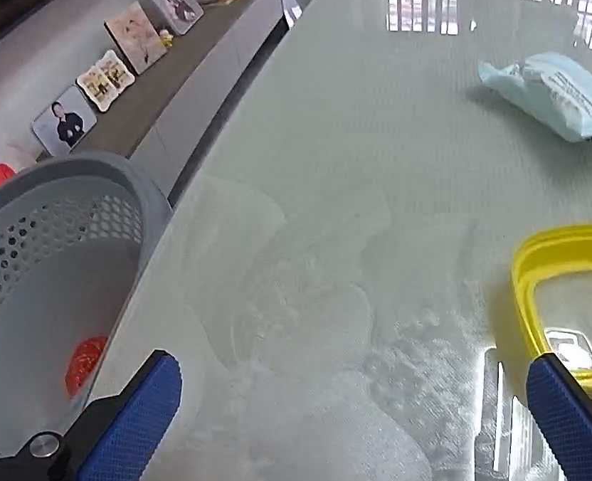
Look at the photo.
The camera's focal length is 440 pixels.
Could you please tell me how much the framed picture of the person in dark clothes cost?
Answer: I'm afraid the photo doesn't show what it cost, so I can't tell.
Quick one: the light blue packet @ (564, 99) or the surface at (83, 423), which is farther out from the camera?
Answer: the light blue packet @ (564, 99)
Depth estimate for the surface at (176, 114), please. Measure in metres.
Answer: about 1.072 m
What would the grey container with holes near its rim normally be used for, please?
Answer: A container like that is normally used for holding laundry, rubbish or other loose items.
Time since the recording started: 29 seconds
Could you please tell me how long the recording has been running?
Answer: It has been running for 29 seconds.
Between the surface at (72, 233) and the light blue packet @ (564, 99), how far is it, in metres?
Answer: about 0.403 m
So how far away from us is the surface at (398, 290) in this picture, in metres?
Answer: about 0.176 m
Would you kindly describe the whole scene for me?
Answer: The photo looks down over a pale, shiny surface with a light blue packet and a yellow-rimmed object on the right. A grey container with a red item inside stands on the left, and several pictures are displayed on a long ledge behind it. Two blue-padded gripper fingers reach in from the bottom corners.
